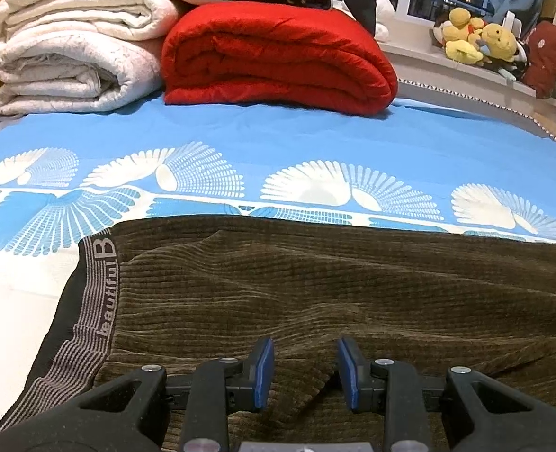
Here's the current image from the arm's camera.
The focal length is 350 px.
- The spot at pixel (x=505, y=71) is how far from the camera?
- ~122.0 centimetres.
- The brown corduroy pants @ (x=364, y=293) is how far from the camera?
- ~34.9 centimetres.
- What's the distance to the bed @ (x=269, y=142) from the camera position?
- ~66.6 centimetres.
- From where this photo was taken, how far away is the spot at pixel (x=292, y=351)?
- ~25.6 centimetres.
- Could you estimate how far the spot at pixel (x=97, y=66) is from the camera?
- ~72.9 centimetres.
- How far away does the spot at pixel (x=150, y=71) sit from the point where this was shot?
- ~78.1 centimetres.
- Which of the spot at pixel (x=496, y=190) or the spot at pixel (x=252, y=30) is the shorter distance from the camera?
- The spot at pixel (x=496, y=190).
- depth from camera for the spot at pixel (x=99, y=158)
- ~59.2 centimetres.
